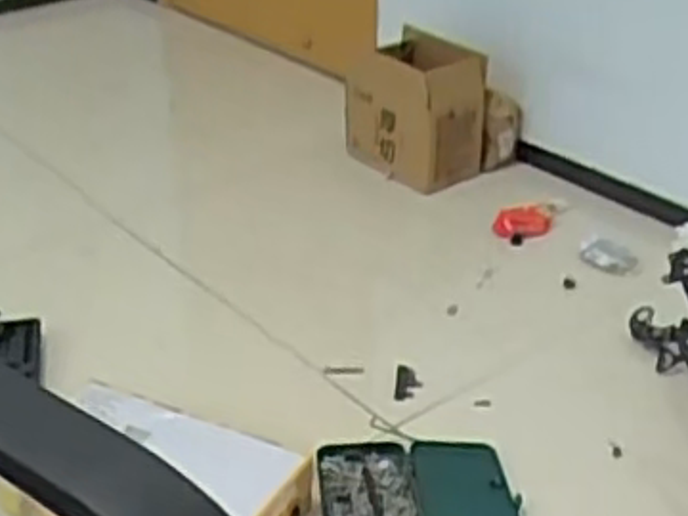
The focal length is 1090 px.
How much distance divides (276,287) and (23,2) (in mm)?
1337

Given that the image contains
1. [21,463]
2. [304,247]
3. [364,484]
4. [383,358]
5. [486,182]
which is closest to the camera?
[21,463]

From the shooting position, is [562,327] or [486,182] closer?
[562,327]

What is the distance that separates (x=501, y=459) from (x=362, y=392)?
0.766ft

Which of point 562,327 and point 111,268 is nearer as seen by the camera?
point 562,327

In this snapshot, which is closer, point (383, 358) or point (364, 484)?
point (364, 484)

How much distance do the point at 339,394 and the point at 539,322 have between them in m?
0.353

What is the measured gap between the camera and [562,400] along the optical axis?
1.579 metres

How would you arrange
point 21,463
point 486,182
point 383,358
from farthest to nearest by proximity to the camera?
1. point 486,182
2. point 383,358
3. point 21,463

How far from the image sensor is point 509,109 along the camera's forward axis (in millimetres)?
2089

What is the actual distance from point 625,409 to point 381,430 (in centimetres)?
35.1

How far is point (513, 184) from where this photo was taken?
2.057 metres

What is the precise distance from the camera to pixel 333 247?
6.036 feet

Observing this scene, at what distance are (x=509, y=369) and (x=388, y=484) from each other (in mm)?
330

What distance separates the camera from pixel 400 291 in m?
1.751

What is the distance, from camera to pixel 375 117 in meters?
2.091

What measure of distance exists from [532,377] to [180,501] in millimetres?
1214

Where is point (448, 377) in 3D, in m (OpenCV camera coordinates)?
(0.151, 0.174, 1.594)

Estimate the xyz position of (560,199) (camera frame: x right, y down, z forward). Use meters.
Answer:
(0.404, -0.109, 2.050)

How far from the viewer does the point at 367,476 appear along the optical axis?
4.589 feet

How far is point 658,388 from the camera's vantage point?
159.3cm

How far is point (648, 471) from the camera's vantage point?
4.761 ft

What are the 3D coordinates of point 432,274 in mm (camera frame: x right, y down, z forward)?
(146, 27, 1809)
